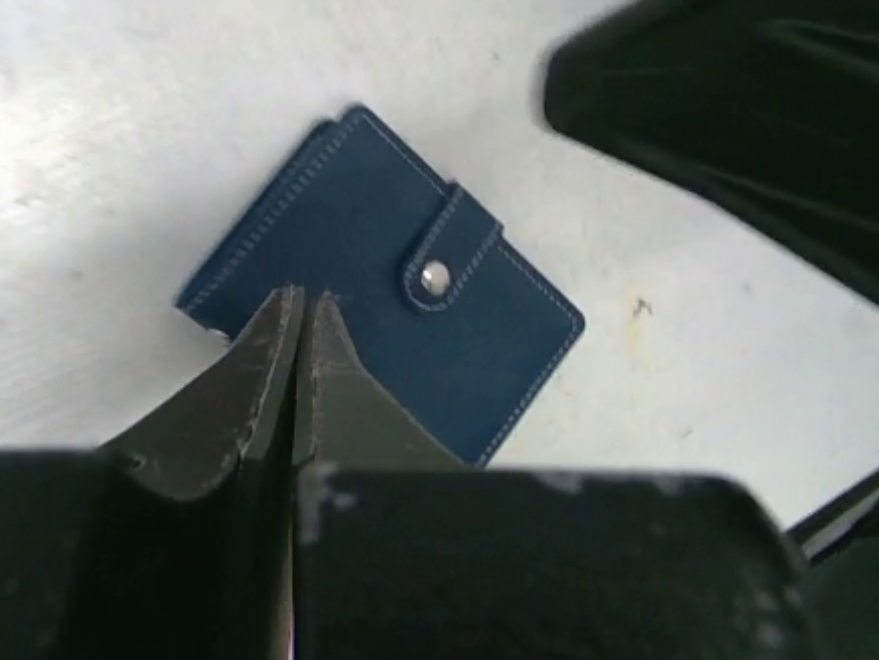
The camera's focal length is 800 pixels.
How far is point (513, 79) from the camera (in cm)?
26.0
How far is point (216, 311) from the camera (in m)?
0.219
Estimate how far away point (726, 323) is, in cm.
28.6
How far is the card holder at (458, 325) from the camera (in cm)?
24.8
